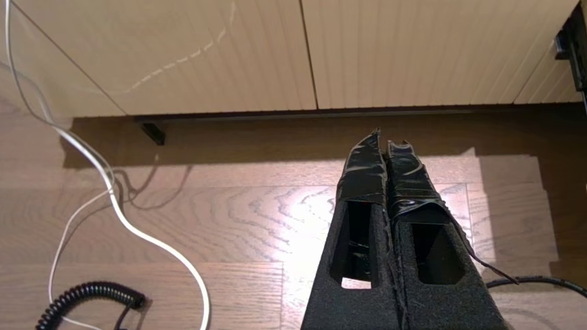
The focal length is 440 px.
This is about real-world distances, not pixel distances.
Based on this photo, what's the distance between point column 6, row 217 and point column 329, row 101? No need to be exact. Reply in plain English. distance from point column 6, row 217 to point column 329, row 101 is roughly 0.63 m
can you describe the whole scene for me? a black two-fingered gripper with worn, taped tips reaches in from the bottom of the view over a wood floor. a pale cabinet on short dark legs stands along the top, casting a shadow on the floor. white cables run down the left side, with a coiled black cord at the bottom left and another black cable on the right.
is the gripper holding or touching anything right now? it doesn't look like it's holding anything, its fingers are just closed together.
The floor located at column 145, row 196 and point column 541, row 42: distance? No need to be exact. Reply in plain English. The distance from the floor located at column 145, row 196 to point column 541, row 42 is 0.68 m.
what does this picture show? a black gripper pointing over a wooden floor toward a low, light-coloured cabinet, with some cables lying around.
